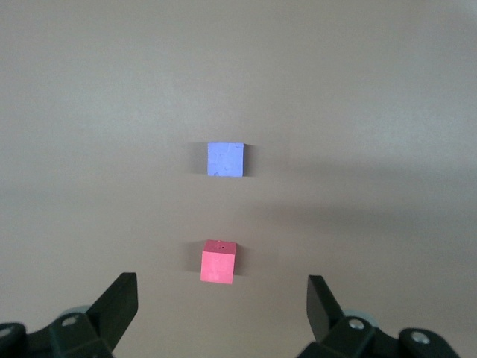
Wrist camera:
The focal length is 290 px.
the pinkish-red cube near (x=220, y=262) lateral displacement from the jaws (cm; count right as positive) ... -2.8
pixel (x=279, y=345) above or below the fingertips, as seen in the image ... below
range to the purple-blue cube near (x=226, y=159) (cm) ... 50.3
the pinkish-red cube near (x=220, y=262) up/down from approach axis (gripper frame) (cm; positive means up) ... -11.7
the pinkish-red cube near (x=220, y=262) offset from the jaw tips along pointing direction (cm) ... 35.9
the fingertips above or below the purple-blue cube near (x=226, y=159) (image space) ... below
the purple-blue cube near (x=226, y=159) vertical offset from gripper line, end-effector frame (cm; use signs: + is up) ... 7.2
